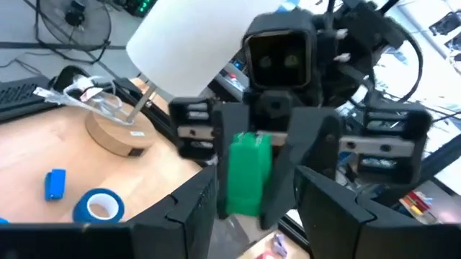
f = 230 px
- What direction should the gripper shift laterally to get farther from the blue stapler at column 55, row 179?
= right
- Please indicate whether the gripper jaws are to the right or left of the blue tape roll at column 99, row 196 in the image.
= right
